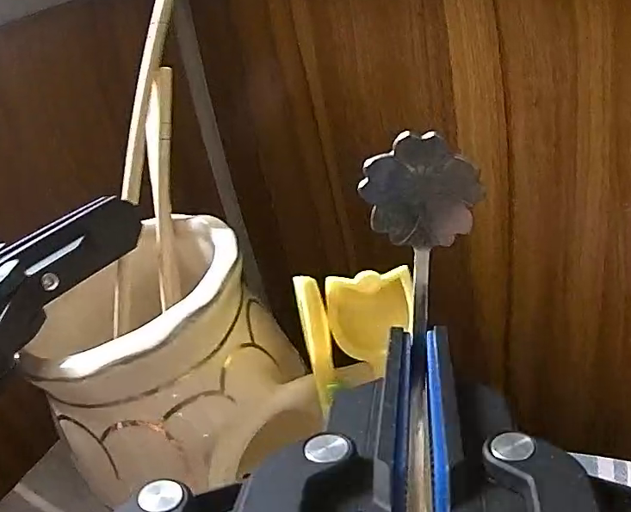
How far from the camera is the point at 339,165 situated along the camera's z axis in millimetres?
384

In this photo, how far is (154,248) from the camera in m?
0.189

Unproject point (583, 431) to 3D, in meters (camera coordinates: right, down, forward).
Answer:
(0.198, 0.139, 0.352)

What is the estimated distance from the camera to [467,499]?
7.1 centimetres

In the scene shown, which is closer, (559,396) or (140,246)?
(140,246)

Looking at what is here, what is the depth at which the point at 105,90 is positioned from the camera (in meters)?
0.396

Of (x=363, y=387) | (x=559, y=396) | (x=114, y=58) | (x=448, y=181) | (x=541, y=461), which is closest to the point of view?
(x=541, y=461)

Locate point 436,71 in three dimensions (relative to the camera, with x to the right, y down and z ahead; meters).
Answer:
(0.068, -0.106, 0.286)

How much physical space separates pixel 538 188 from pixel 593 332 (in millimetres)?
103

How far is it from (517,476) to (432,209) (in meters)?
0.075

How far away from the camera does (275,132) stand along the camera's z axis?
417 millimetres

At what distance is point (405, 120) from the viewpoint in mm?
322

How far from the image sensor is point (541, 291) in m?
0.314

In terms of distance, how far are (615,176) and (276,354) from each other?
197 mm

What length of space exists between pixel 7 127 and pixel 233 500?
36.9 cm

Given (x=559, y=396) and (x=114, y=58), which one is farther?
(x=114, y=58)

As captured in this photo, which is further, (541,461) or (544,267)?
(544,267)

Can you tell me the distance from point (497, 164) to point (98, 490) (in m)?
0.260

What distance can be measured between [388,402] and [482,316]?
0.938ft

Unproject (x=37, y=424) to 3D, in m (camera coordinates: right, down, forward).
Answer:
(-0.248, 0.147, 0.402)

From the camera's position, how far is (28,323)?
12.3cm

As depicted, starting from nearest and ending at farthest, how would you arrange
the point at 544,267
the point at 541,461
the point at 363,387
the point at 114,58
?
the point at 541,461
the point at 363,387
the point at 544,267
the point at 114,58

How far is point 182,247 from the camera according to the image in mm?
187
